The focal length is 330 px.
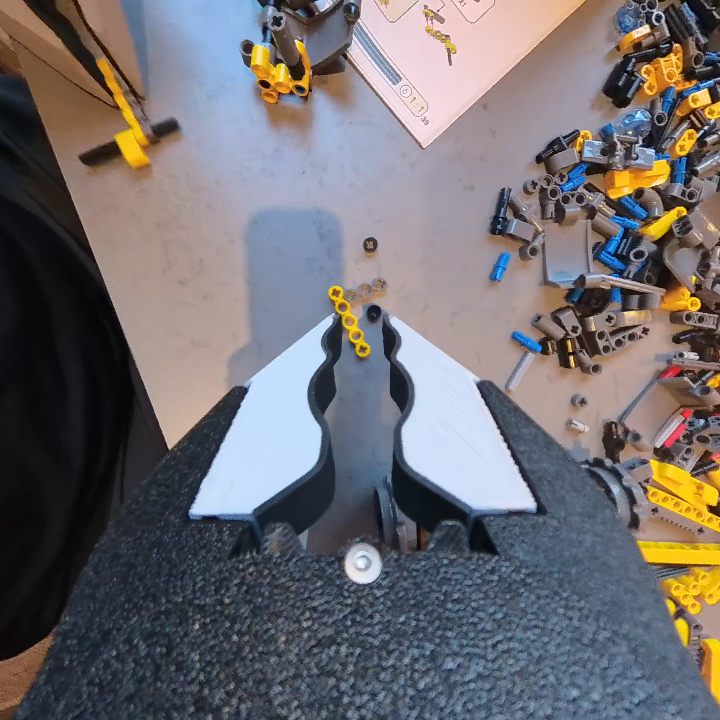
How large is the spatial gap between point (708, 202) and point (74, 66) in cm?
31.1

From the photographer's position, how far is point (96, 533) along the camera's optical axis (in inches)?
9.69

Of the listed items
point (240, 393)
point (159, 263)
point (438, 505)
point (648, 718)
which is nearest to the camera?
point (648, 718)

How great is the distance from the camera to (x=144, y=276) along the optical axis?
0.165 metres

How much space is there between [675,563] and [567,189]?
0.229 m

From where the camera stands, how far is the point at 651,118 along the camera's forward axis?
0.171 meters

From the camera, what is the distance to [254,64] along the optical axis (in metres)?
0.139

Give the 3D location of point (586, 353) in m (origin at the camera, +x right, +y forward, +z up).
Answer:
(0.126, 0.182, 0.004)

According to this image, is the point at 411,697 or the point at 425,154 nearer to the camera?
the point at 411,697

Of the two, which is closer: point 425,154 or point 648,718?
point 648,718

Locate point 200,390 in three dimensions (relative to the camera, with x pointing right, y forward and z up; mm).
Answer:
(-82, 171, -15)

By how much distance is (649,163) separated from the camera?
16.7cm

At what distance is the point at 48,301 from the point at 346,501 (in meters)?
0.232

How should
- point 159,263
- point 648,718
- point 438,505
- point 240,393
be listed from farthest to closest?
point 159,263 > point 240,393 > point 438,505 > point 648,718

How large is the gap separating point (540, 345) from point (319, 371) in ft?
0.442

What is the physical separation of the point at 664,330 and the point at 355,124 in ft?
0.680

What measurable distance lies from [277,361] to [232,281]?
0.276ft

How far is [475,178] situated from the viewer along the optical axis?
173mm

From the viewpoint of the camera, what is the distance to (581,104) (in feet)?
0.569

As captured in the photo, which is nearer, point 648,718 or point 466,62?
point 648,718

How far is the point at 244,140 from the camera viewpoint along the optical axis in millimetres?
163

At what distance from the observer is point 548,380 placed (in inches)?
7.28

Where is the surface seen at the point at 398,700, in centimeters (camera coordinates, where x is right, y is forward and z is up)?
(0.5, 4.0, -4.0)
